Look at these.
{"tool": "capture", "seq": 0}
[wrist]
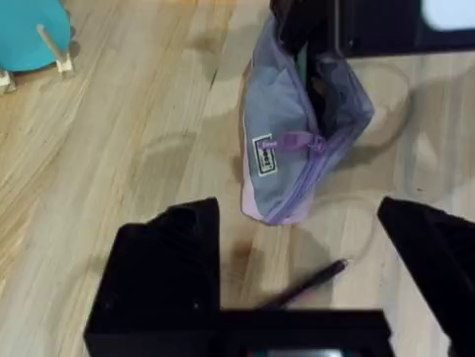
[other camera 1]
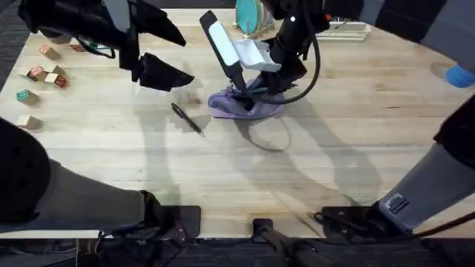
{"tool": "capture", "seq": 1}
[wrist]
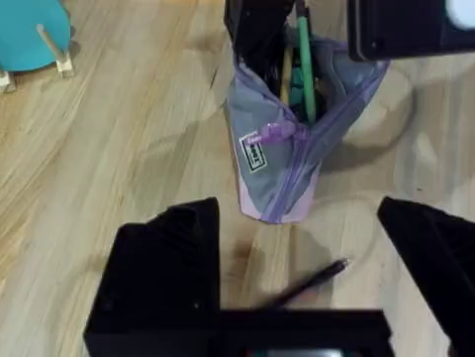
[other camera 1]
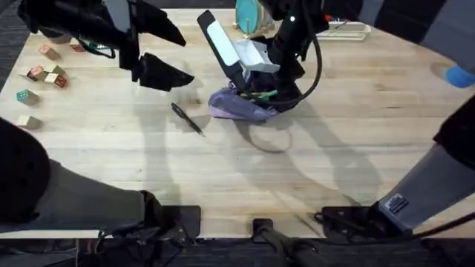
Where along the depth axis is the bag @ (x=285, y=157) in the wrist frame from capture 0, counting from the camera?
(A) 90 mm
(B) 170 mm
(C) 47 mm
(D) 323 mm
(D)

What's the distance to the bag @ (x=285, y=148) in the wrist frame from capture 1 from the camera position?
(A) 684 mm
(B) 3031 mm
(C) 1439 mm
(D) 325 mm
(D)

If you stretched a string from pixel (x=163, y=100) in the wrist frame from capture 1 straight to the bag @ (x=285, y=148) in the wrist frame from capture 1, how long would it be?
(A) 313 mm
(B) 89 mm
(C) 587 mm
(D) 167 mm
(D)

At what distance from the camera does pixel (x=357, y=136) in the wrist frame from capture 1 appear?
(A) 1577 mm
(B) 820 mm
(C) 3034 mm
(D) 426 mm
(D)

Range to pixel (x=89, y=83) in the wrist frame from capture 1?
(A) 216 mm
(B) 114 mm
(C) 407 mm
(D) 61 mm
(C)

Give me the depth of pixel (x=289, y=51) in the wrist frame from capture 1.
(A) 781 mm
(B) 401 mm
(B)

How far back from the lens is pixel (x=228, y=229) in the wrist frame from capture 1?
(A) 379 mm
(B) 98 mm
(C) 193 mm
(A)

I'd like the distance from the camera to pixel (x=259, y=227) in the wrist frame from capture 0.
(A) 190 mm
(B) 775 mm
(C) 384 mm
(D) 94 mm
(C)

